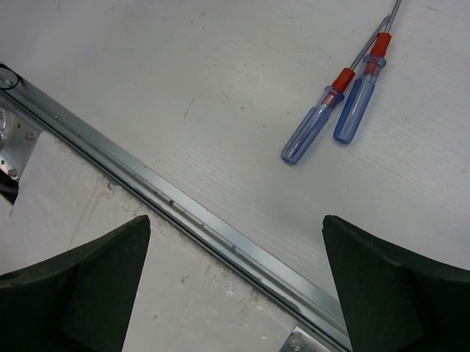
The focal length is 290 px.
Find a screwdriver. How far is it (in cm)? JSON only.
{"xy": [317, 116], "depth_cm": 26.8}
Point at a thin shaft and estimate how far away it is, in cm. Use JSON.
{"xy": [385, 21], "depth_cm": 26.1}
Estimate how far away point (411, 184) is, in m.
0.25
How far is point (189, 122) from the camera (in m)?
0.33
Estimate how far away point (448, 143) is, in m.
0.24
